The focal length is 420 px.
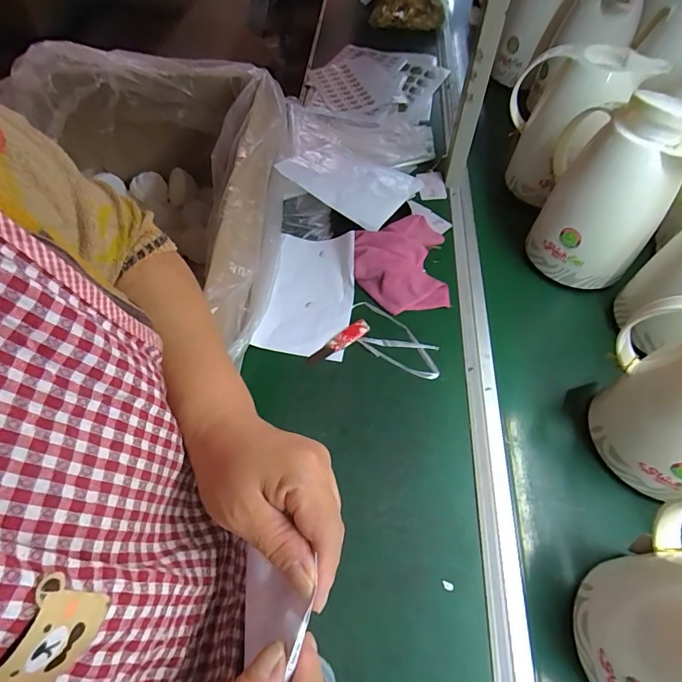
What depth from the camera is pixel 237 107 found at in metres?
0.786

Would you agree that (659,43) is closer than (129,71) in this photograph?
Yes

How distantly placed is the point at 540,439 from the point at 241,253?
49.4 cm

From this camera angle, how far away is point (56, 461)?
0.178 meters

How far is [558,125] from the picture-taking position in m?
0.721

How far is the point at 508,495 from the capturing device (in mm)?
525

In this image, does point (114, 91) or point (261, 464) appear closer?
point (261, 464)

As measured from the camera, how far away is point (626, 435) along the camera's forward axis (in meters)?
0.497

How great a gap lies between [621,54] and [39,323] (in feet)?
2.927

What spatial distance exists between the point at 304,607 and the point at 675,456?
444 mm

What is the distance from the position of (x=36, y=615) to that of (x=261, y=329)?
51.8 centimetres

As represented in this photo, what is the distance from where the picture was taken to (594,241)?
0.615 meters

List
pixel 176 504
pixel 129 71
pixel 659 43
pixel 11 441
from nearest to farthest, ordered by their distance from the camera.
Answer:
1. pixel 11 441
2. pixel 176 504
3. pixel 659 43
4. pixel 129 71

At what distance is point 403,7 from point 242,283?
109.5cm

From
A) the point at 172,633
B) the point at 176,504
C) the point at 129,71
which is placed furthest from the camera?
the point at 129,71

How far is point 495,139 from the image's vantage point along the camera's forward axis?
2.790ft

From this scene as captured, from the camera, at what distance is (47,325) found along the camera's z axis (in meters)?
0.180

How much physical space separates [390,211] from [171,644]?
68.2 centimetres

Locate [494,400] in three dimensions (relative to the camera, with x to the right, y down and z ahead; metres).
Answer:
(0.214, 0.082, 0.589)

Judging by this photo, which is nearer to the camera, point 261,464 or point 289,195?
point 261,464

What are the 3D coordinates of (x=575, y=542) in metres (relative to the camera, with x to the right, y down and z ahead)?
(0.277, 0.239, 0.500)

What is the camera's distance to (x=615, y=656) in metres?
0.380

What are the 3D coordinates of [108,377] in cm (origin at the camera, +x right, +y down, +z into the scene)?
(-11.3, 1.8, 20.5)
